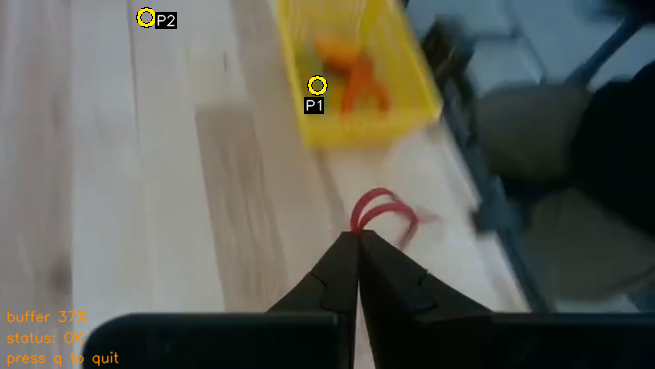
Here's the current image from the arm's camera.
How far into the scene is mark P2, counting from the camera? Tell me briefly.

Somewhere near 299 millimetres.

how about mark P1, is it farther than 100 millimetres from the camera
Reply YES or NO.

YES.

